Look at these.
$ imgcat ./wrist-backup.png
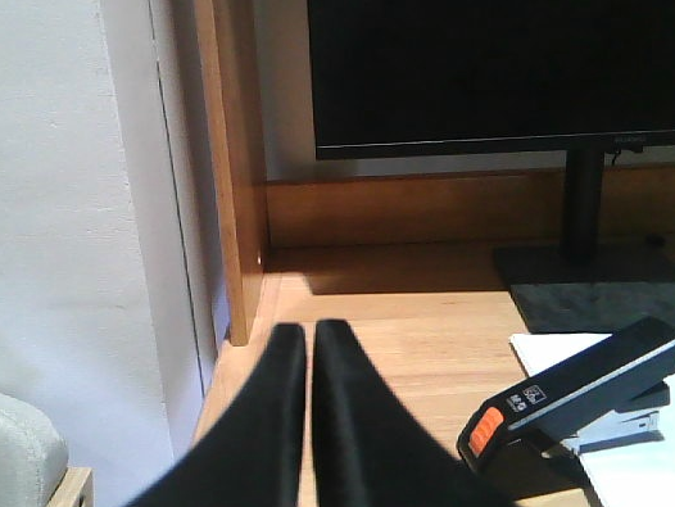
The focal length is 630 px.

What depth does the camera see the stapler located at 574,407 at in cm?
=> From where the picture was taken, the stapler located at 574,407 is about 39.7 cm away.
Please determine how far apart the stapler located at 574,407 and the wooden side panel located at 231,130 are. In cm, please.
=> The 3D distance between the stapler located at 574,407 and the wooden side panel located at 231,130 comes to 32.2 cm.
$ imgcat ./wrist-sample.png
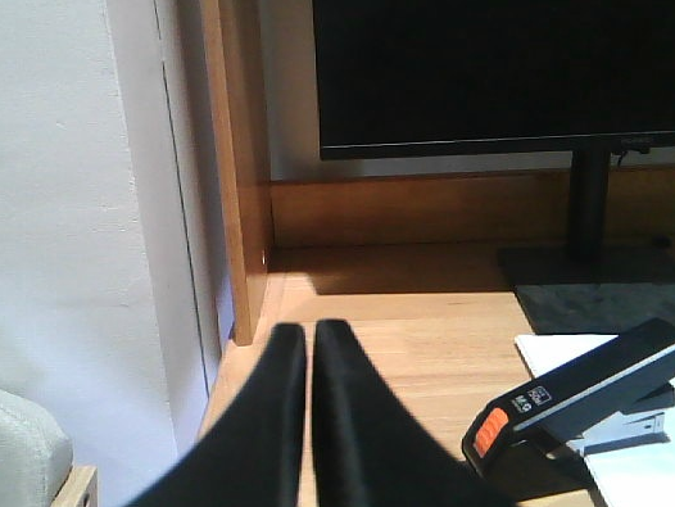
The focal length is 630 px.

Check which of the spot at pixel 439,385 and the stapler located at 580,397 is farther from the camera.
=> For the spot at pixel 439,385 versus the stapler located at 580,397, the deeper object is the spot at pixel 439,385.
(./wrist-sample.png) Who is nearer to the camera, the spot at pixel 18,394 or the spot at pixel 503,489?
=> Of the spot at pixel 18,394 and the spot at pixel 503,489, the one in front from the camera's view is the spot at pixel 503,489.
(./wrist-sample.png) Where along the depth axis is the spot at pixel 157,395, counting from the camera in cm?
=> From the lens, the spot at pixel 157,395 is about 59.7 cm away.
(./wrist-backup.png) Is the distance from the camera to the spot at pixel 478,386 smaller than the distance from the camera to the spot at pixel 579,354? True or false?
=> False
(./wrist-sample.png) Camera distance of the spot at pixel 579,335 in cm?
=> Looking through the camera, the spot at pixel 579,335 is about 55.7 cm away.
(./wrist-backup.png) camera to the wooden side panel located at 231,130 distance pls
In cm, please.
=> The wooden side panel located at 231,130 sits 51.3 cm from the camera.
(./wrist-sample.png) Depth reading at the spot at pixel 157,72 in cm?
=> Relative to the camera, the spot at pixel 157,72 sits at a depth of 55.6 cm.
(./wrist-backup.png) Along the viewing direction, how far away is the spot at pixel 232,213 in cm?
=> The spot at pixel 232,213 lies at roughly 52.4 cm from the camera.
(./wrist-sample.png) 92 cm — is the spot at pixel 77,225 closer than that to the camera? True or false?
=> True
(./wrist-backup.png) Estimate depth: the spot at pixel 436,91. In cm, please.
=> The image puts the spot at pixel 436,91 at a depth of 53.1 cm.
